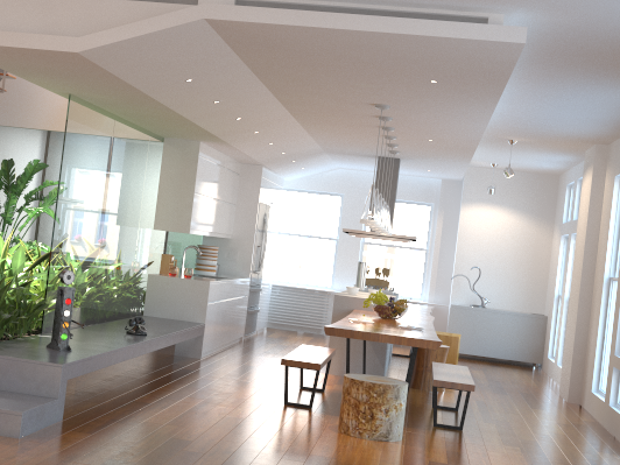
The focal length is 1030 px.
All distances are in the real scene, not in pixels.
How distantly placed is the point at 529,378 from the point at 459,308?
5.97ft

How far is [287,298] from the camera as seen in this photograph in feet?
51.5

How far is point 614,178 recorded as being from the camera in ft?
34.1

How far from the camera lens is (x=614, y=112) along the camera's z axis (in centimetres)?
884

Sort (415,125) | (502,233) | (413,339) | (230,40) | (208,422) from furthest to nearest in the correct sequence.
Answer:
(502,233), (415,125), (413,339), (208,422), (230,40)

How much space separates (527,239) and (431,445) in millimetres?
7975

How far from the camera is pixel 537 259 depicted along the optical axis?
586 inches

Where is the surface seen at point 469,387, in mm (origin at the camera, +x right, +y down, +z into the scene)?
(1214, 1188, 8057)

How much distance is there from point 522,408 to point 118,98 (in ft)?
16.1

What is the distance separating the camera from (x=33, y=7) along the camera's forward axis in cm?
615

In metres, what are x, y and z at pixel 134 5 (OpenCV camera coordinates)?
(-1.04, -1.35, 6.08)

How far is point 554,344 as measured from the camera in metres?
13.9

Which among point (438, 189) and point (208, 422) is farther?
point (438, 189)

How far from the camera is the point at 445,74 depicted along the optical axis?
6868 mm

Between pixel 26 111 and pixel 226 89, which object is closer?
pixel 226 89

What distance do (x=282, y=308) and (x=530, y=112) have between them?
7.25 metres

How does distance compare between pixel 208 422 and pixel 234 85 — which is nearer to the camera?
pixel 208 422

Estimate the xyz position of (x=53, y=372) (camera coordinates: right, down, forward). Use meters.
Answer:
(-1.63, 0.89, 6.46)

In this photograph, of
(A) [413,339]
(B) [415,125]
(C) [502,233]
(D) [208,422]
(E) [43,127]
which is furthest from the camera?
(C) [502,233]

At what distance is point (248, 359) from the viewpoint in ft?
36.9

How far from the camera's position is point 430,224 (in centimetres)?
1572

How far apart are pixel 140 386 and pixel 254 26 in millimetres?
3605

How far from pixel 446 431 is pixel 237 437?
2.04 metres
